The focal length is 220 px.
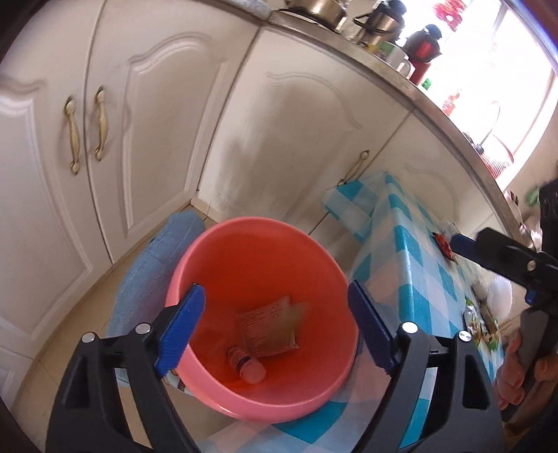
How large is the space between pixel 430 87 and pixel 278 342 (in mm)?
1155

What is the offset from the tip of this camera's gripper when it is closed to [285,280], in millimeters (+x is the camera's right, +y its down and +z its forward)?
(15, 46, 191)

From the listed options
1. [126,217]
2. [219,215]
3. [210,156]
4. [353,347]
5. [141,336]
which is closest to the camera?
[141,336]

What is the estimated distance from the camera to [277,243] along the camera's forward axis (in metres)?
0.284

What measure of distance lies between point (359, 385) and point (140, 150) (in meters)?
0.512

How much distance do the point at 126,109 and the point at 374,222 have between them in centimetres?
48.0

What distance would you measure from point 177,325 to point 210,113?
0.567 m

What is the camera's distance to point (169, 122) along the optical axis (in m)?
0.383

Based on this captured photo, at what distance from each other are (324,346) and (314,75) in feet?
1.776

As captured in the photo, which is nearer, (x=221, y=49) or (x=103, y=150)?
(x=103, y=150)

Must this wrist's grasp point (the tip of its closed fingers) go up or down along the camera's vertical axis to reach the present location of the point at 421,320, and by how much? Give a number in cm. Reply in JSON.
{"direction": "down", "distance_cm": 5.3}

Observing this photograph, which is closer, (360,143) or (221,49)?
(221,49)

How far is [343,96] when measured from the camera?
0.414 metres

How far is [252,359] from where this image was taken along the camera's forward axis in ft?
0.937

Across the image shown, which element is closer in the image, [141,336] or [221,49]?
[141,336]

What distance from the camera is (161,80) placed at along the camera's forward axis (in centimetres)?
27.4

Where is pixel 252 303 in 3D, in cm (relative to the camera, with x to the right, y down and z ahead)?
(-4.4, 14.0, 38.1)

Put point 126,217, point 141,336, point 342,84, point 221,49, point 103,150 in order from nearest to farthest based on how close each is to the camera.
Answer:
point 141,336
point 103,150
point 221,49
point 342,84
point 126,217

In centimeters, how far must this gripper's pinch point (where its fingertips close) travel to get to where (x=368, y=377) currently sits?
13.3

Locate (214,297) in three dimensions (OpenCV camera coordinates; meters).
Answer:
(-0.112, 0.127, 0.368)

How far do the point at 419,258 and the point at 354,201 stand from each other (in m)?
0.301

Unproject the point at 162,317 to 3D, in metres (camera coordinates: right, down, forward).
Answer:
(-0.048, 0.038, 0.076)

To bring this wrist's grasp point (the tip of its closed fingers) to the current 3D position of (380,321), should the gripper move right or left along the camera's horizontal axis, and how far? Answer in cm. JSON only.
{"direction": "right", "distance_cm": 4.2}

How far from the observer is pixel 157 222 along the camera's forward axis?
62.0cm

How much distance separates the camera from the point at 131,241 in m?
0.518

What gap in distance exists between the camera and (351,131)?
458mm

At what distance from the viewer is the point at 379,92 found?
375 mm
